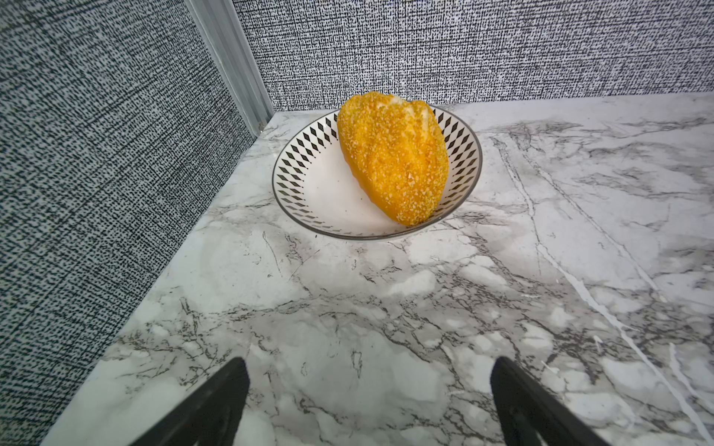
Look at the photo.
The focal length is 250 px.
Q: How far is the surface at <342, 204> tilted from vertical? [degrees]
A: 84
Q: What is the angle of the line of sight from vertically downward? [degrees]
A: 41
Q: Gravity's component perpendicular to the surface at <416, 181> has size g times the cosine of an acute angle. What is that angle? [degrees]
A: 44
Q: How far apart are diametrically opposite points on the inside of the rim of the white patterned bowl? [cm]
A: 18.8
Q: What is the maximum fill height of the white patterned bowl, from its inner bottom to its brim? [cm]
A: 3.2
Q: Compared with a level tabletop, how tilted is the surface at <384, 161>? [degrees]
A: 28
